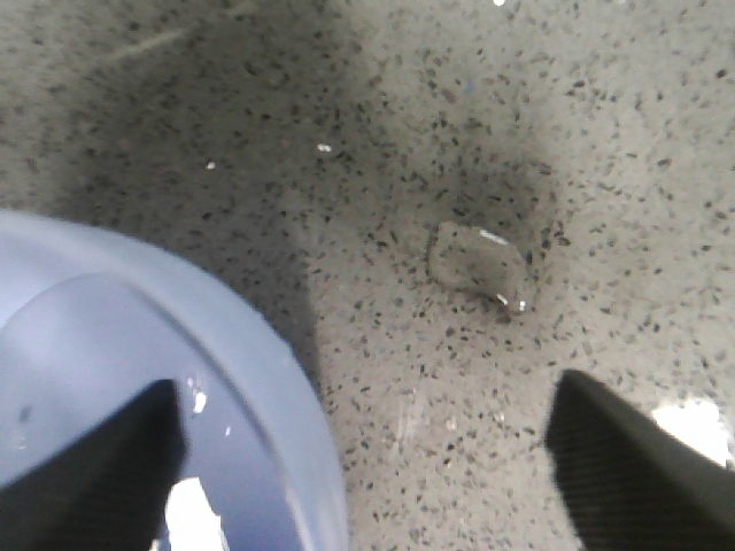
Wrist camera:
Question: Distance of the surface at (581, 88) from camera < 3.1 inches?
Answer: no

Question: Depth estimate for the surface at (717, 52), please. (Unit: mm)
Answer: I'd estimate 140 millimetres.

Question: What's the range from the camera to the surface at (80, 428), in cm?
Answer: Its depth is about 17.3 centimetres.

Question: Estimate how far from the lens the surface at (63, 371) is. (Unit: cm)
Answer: It's roughly 17.2 centimetres from the lens.

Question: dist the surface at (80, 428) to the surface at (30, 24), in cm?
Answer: Best guess: 12.7 centimetres.

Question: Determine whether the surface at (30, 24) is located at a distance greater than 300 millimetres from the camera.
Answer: no

